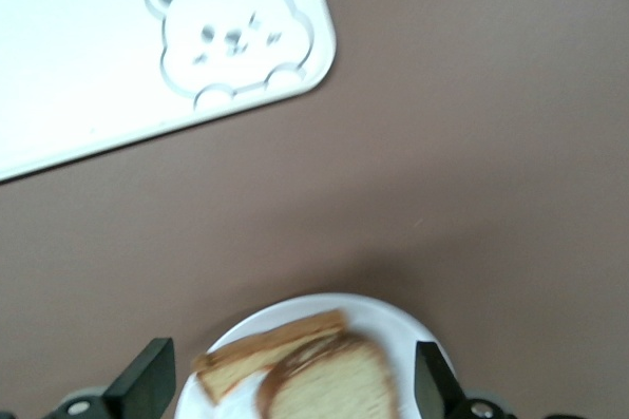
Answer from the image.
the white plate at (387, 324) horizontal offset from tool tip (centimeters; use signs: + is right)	6.1
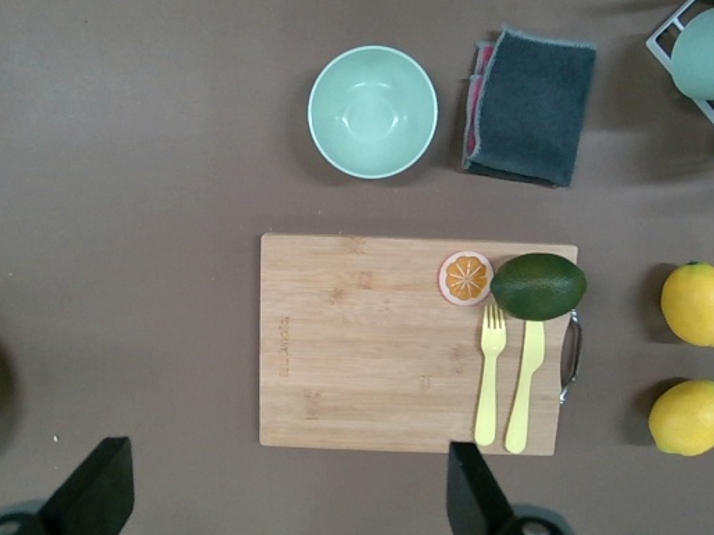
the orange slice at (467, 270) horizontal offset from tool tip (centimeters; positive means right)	15.6
